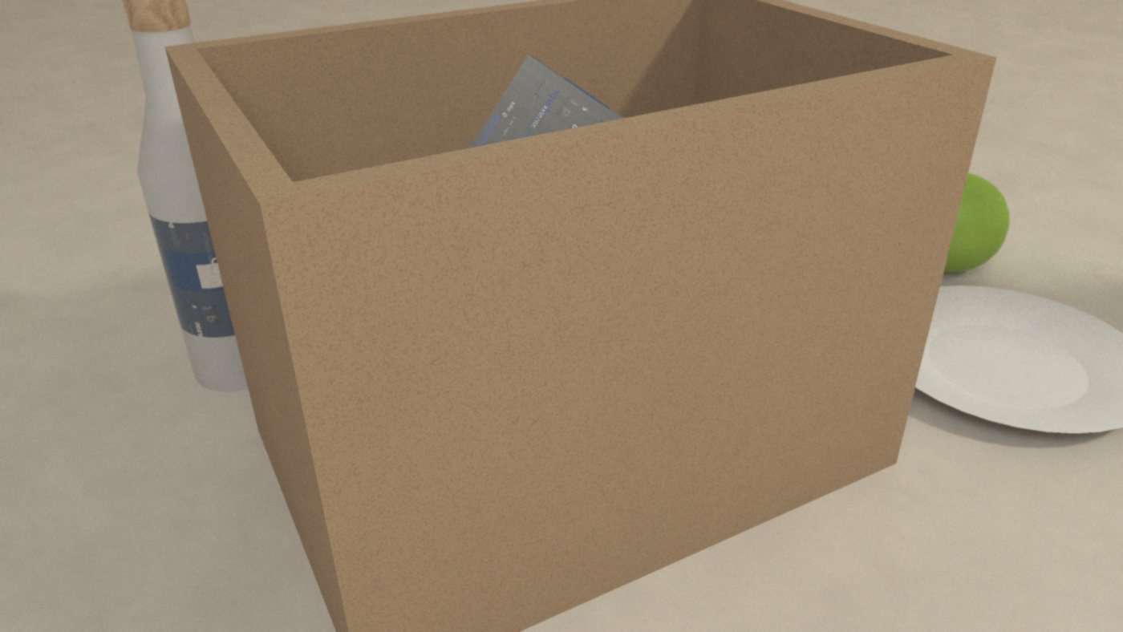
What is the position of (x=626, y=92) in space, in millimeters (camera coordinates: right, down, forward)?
(38, -130, 507)

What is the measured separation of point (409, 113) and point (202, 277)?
0.158 meters

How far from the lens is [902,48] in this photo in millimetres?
387

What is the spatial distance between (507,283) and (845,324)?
0.180 meters

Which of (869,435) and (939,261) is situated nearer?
(939,261)

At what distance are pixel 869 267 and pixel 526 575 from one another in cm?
20.1

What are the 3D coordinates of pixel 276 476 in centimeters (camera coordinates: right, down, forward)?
(-15.4, 8.7, 47.0)

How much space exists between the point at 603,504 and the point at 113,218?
58.8 centimetres

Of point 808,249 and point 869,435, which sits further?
point 869,435

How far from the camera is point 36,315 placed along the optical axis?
620 millimetres

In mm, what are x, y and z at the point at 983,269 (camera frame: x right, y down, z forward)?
(321, -35, 663)

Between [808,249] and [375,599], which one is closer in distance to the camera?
[375,599]

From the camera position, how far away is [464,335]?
0.295 meters

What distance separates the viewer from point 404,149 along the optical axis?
1.498ft

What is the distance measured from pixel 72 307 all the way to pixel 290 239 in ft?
1.541

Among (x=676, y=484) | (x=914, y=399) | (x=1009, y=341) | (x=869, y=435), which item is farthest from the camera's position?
(x=1009, y=341)

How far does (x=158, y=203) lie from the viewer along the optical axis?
476mm

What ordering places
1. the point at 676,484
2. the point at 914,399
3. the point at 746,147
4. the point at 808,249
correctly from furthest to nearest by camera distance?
the point at 914,399
the point at 676,484
the point at 808,249
the point at 746,147

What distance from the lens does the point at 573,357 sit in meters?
0.323

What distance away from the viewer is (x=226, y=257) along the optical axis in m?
0.388

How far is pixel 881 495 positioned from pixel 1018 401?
128 millimetres

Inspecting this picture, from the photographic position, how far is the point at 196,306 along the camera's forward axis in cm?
50.7

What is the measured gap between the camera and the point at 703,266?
33.4 centimetres
